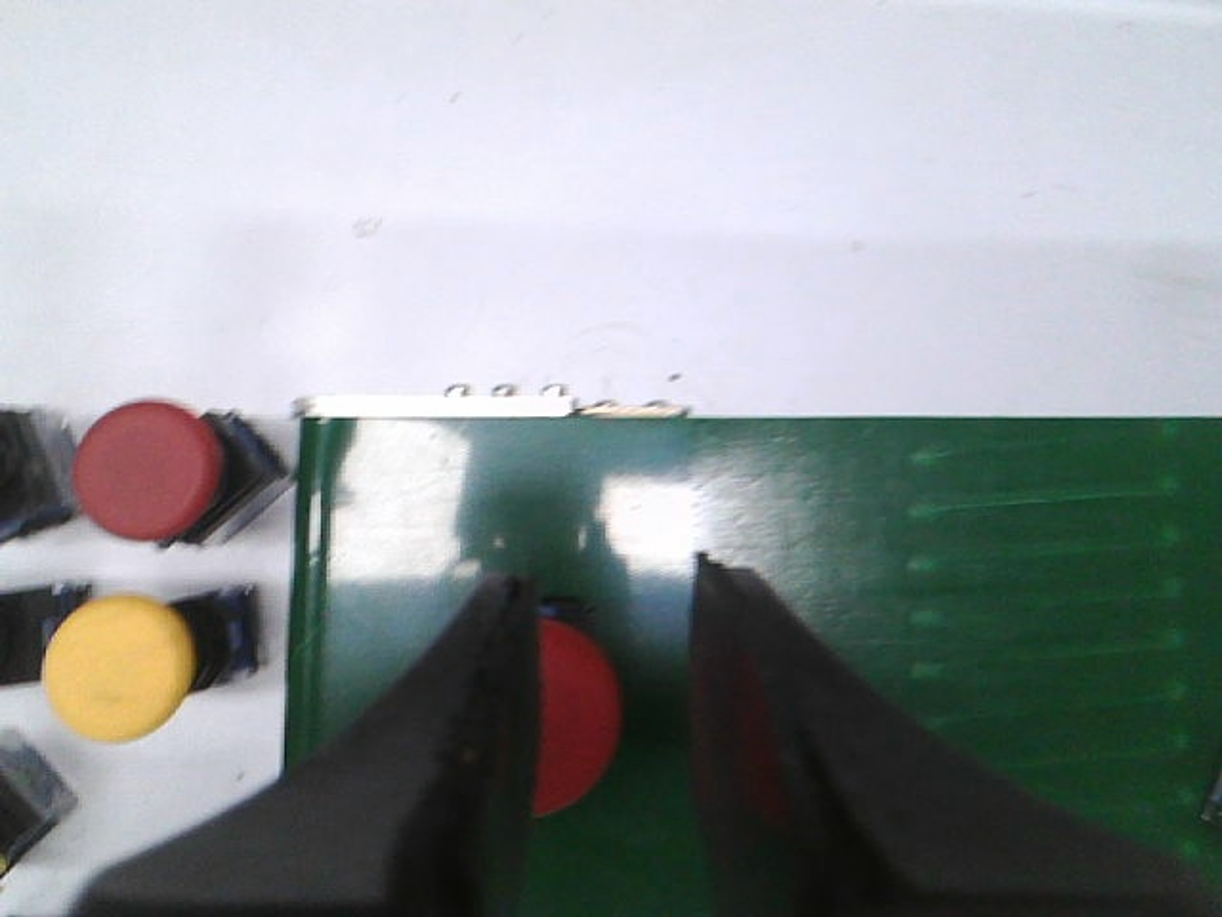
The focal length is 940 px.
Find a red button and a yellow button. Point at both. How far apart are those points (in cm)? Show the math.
Red button: pixel (149, 459), depth ≈ 24.8 cm
Yellow button: pixel (121, 658), depth ≈ 24.4 cm
Difference in the image plane ≈ 5.1 cm
Depth difference = 24.8 − 24.4 = 0.4 cm
Total distance = √(difference in the image plane² + depth difference²) = √(5.1² + 0.4²) = 5.1 cm
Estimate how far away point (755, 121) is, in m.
0.345
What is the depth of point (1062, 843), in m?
0.060
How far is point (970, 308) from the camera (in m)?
0.345
